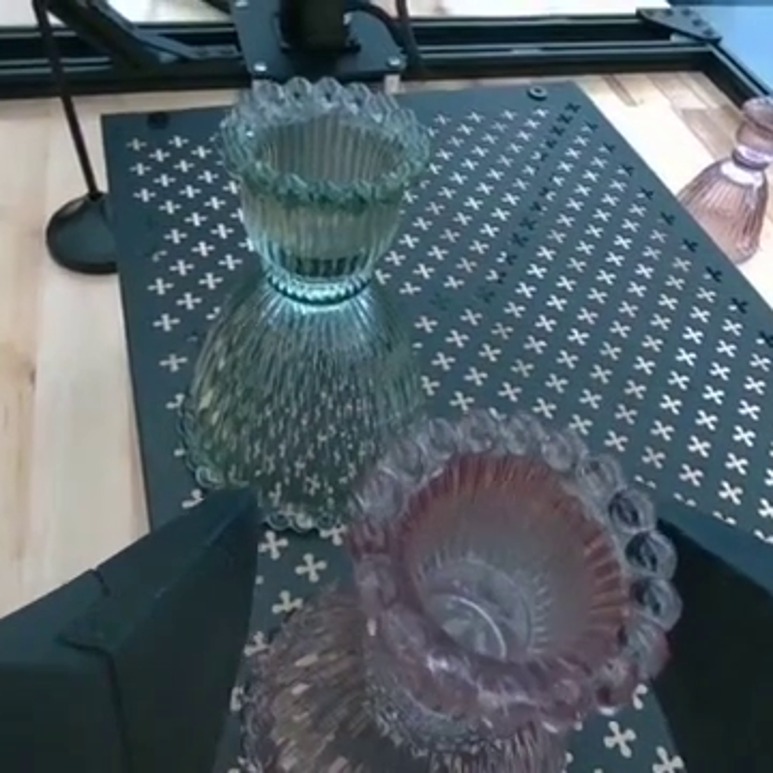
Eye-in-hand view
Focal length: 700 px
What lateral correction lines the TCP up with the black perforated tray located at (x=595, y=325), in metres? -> Estimate: 0.064 metres to the right.
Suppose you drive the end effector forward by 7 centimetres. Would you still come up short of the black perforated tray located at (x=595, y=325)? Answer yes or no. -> Yes.
